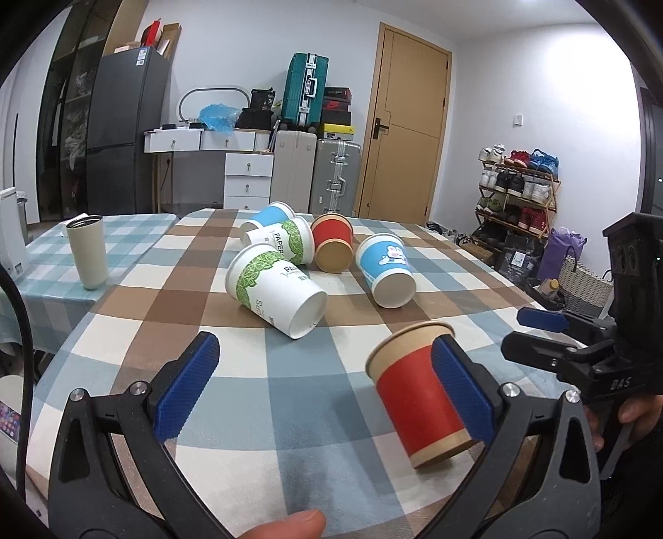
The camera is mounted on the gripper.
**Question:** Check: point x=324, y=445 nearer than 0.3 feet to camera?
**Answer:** No.

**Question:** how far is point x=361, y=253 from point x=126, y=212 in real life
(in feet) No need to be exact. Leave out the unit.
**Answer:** 7

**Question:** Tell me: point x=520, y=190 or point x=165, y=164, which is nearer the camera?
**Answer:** point x=520, y=190

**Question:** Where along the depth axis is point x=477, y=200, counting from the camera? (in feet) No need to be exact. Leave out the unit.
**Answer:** 8

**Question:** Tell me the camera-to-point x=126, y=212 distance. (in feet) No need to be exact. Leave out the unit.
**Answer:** 5

